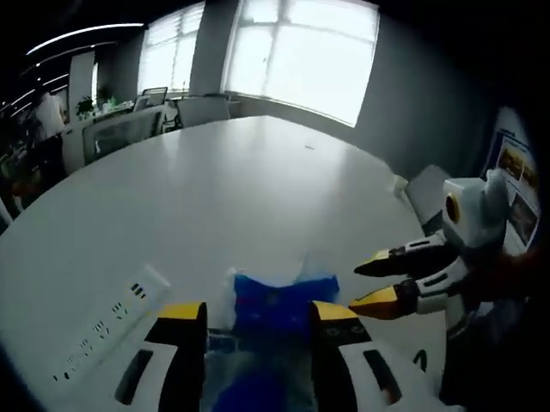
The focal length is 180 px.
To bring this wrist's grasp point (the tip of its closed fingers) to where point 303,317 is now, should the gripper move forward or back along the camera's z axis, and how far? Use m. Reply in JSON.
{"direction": "forward", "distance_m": 0.057}

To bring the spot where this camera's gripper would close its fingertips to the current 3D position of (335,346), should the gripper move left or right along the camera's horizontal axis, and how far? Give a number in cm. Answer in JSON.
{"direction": "right", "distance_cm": 3.3}

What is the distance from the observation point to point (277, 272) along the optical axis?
10.50 inches

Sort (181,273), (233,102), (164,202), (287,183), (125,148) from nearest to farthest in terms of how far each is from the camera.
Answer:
(181,273) < (164,202) < (287,183) < (125,148) < (233,102)

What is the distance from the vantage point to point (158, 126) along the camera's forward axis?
700 mm

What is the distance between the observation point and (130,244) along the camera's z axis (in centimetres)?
24.8

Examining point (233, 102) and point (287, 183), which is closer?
point (287, 183)

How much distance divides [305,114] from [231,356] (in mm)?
2224

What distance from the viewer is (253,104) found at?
2045mm

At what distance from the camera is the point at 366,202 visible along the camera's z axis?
49.0 centimetres

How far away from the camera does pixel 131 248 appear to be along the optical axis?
0.799 feet

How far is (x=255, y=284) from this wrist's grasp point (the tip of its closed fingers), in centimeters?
6.8

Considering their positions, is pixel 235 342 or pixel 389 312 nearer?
pixel 389 312

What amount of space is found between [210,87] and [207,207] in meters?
2.678

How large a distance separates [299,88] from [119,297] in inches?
90.50

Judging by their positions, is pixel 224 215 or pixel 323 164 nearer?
pixel 224 215

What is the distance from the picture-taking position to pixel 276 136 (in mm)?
826

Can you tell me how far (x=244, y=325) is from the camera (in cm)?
16.9

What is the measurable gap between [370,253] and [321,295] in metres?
0.205

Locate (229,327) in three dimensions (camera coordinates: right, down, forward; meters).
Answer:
(-0.043, 0.131, 0.190)

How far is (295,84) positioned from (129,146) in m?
1.920

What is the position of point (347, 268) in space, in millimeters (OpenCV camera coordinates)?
(146, 88, 293)

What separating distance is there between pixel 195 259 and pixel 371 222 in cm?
41.5

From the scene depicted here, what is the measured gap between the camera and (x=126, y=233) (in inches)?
10.30

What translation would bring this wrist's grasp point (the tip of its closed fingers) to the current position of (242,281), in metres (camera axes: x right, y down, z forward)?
(-0.022, 0.018, 0.064)

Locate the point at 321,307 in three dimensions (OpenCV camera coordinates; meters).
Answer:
(0.034, 0.053, 0.096)

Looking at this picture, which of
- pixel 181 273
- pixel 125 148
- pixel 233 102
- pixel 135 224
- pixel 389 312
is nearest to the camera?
pixel 389 312
